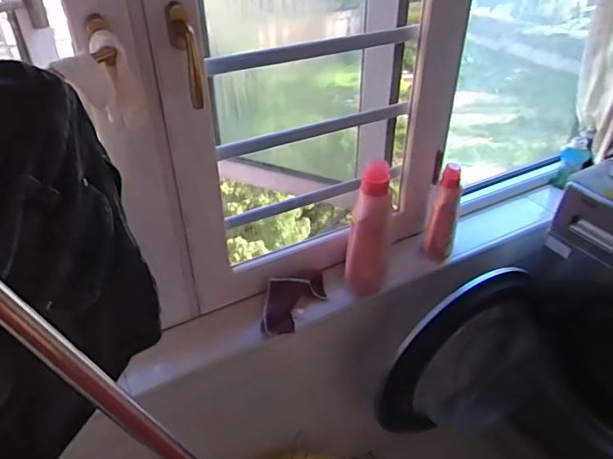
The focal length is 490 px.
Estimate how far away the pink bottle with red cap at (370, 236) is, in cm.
102.6
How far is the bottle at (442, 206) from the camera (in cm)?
108.8
